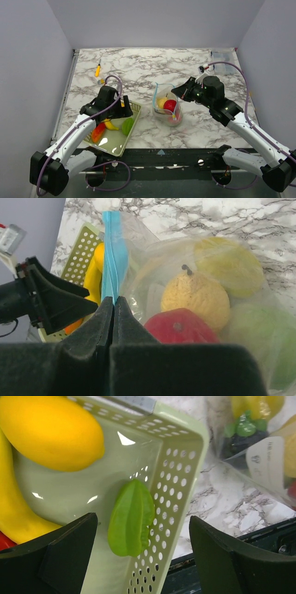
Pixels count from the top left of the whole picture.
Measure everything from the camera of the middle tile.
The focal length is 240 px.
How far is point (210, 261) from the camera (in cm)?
29.0
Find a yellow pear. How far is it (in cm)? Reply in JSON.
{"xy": [197, 296], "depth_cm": 22.6}
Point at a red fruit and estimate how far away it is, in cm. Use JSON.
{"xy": [179, 326], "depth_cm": 18.5}
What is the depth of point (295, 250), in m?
0.298
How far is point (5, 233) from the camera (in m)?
0.327
